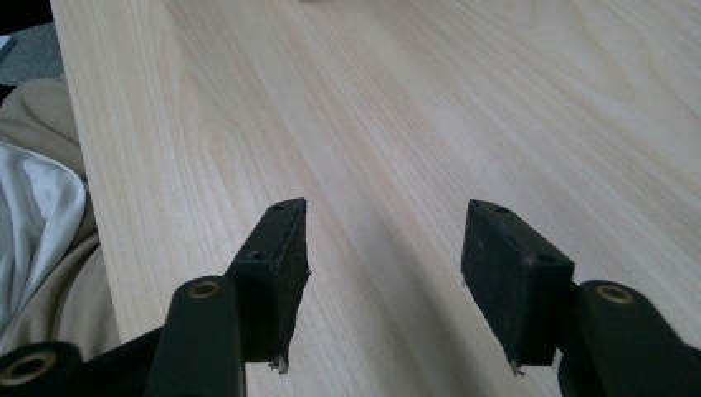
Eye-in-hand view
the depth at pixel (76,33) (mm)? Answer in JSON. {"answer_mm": 242}
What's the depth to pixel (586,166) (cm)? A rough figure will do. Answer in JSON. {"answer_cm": 14}
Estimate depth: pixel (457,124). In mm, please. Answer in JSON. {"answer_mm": 162}
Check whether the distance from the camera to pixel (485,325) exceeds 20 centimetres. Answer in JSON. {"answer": false}
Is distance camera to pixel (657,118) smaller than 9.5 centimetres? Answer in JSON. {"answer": false}
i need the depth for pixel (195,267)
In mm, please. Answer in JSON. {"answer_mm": 160}
